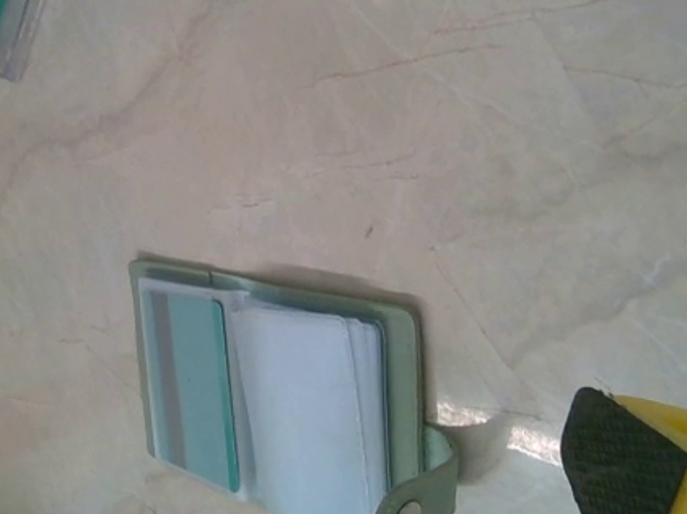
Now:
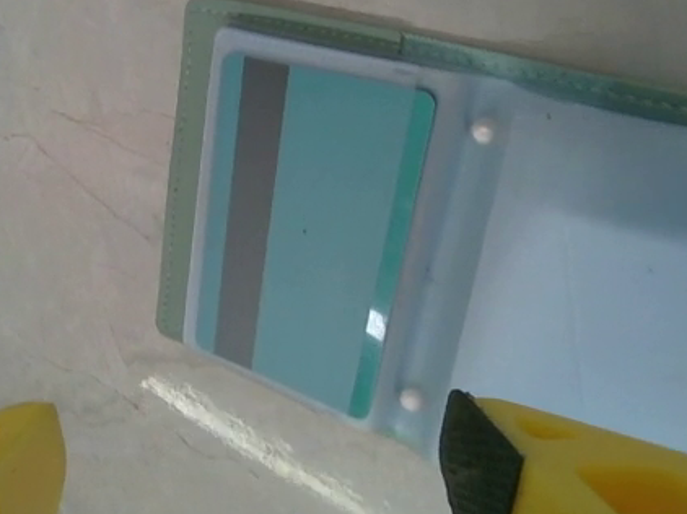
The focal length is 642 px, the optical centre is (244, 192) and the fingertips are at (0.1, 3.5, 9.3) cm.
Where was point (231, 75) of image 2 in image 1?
[147, 302]
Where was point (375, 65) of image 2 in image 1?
[197, 290]
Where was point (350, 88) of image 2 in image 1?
[189, 303]
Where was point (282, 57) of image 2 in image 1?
[164, 290]
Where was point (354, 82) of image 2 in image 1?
[189, 300]
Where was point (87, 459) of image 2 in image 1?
out of view
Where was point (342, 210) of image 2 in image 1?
[200, 367]
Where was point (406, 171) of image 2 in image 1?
[216, 344]
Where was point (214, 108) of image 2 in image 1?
[143, 319]
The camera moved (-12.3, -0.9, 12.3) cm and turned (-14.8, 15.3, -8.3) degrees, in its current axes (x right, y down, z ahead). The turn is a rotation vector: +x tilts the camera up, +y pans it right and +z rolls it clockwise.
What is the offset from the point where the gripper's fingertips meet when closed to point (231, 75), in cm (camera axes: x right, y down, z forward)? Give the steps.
In image 1: (147, 302)
Lens distortion: small
Corrected for the turn = (147, 302) rotated by (14.8, -15.3, 8.3) degrees = (-43, 107)
Shift in x = -43 - 231 = -274 px
Pixels from centre = -43 - 244 = -287 px
Depth = (focal length × move right - pixels from centre × move ahead) / shift = (642 × (-12.3) - (-287) × 12.3) / (-274) = (-7896.6 - (-3530.1)) / (-274) = -4366.5 / (-274) = 15.9 cm
Right of the camera = (x - centre x) × depth / focal length = (231 - 244) × 15.9 / 642 = -0.3 cm
Down from the camera = (y - centre y) × depth / focal length = (75 - 192) × 15.9 / 642 = -2.9 cm
Offset = (right, down, depth) - fingertips = (-0.3, -2.9, 15.9) - (0.1, 3.5, 9.3) = (-0.4, -6.4, 6.6) cm
Is that point where the fingertips would close? no
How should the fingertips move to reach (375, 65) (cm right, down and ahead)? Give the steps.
In image 1: (197, 290)
Lens distortion: small
Corrected for the turn = (197, 290) rotated by (14.8, -15.3, 8.3) degrees = (15, 102)
Shift in x = 15 - 375 = -360 px
Pixels from centre = 15 - 244 = -229 px
Depth = (focal length × move right - pixels from centre × move ahead) / shift = (642 × (-12.3) - (-229) × 12.3) / (-360) = (-7896.6 - (-2816.7)) / (-360) = -5079.9 / (-360) = 14.1 cm
Right of the camera = (x - centre x) × depth / focal length = (375 - 244) × 14.1 / 642 = 2.9 cm
Down from the camera = (y - centre y) × depth / focal length = (65 - 192) × 14.1 / 642 = -2.8 cm
Offset = (right, down, depth) - fingertips = (2.9, -2.8, 14.1) - (0.1, 3.5, 9.3) = (2.8, -6.3, 4.8) cm
Is that point where the fingertips would close? no
